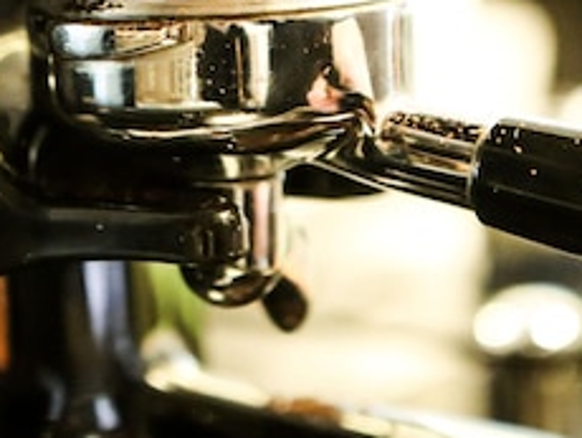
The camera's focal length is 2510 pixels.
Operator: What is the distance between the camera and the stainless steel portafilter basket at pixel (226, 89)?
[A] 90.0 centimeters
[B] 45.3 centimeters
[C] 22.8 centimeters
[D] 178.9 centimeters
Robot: B
